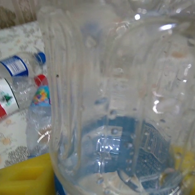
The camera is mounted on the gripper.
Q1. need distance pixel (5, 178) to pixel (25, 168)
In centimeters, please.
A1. 0.9 centimeters

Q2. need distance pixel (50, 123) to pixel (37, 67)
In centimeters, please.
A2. 19.5 centimeters

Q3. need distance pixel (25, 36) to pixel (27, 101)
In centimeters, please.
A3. 25.7 centimeters

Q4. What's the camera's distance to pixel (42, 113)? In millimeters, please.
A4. 316 millimeters

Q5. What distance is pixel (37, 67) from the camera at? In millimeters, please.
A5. 442 millimeters

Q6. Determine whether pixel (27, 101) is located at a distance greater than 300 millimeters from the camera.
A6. Yes

